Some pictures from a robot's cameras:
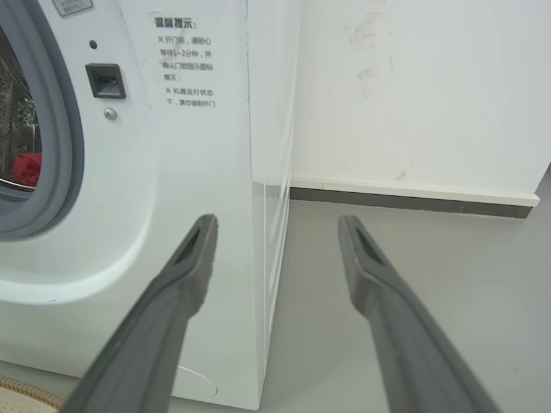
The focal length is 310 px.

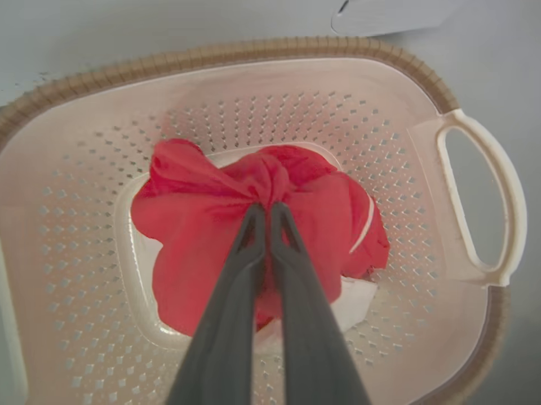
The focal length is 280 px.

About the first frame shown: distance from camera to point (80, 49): 7.6 inches
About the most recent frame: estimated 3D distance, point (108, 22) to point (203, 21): 2.7 inches
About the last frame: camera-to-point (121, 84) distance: 6.4 inches
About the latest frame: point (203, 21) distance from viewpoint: 8.7 inches
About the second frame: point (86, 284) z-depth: 8.1 inches
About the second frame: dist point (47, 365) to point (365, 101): 11.0 inches
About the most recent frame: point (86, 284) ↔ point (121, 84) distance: 5.7 inches
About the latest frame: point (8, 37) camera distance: 7.3 inches
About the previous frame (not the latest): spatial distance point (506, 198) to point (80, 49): 38.2 inches
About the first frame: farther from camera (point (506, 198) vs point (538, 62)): Point (506, 198)
